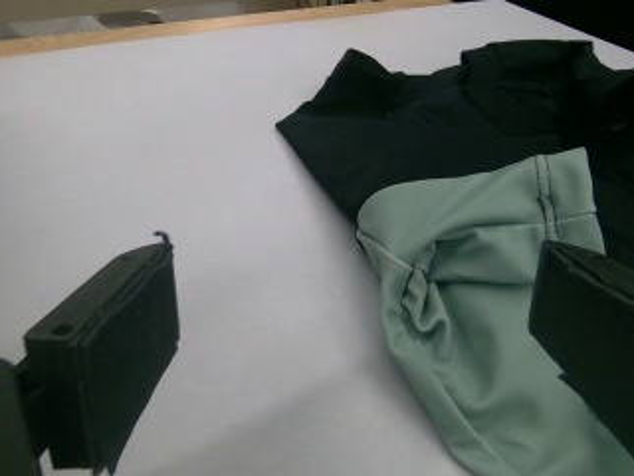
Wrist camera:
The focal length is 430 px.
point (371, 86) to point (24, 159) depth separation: 47 mm
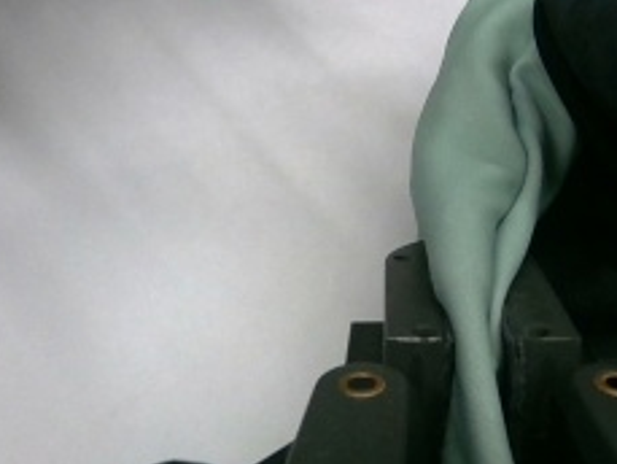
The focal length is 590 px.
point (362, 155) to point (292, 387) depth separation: 36 mm
